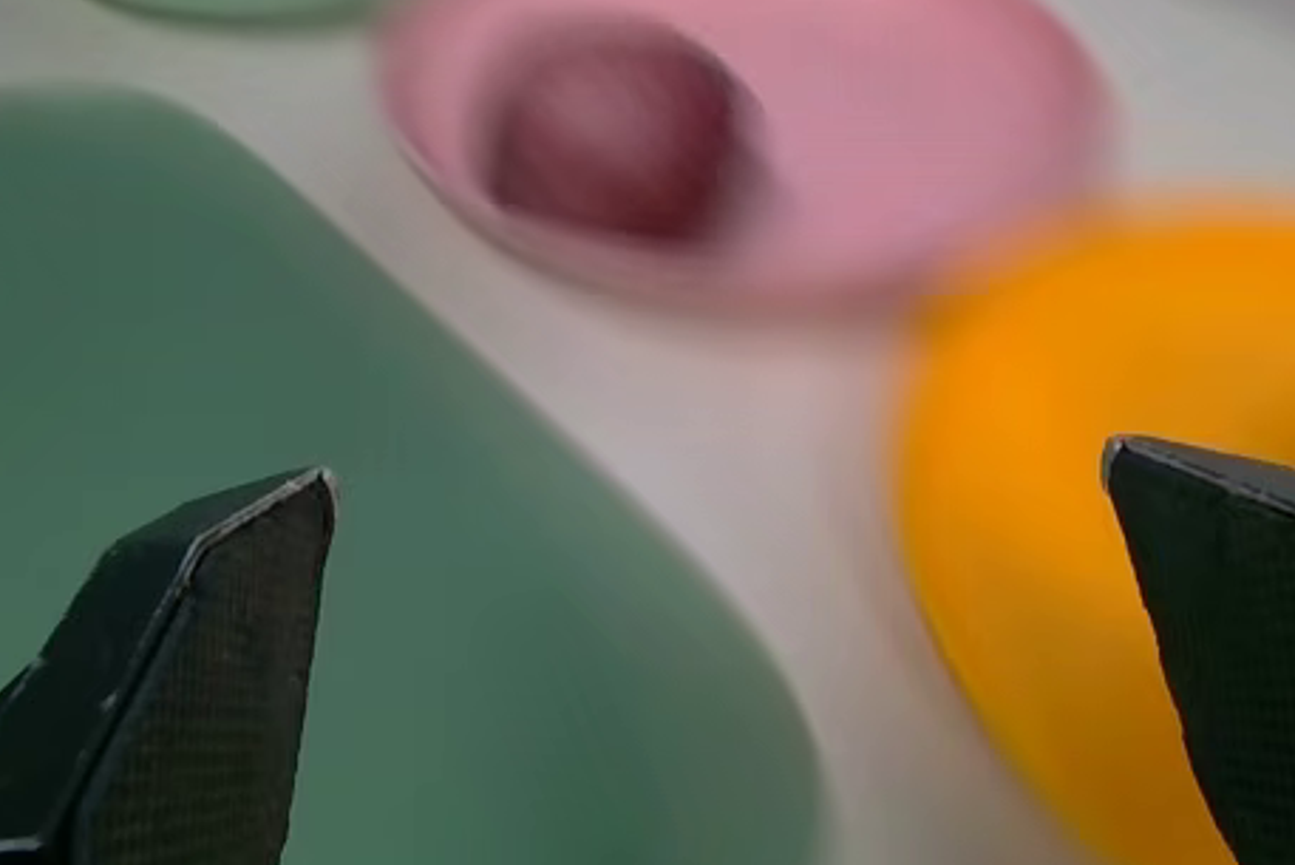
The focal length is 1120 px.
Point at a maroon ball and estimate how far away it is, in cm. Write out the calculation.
Position in the image: (616, 126)
Edge pixels: (500, 109), (741, 144)
Span in the image = sqrt((741 - 500)**2 + (144 - 109)**2) = 244 px
Physical span ~ 6.1 cm
Depth = focal length * physical span / span in the image = 1120 * 6.1 / 244 = 28.0 cm
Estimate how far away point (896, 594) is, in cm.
21.6
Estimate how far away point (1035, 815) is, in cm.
18.3
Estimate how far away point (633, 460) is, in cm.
23.8
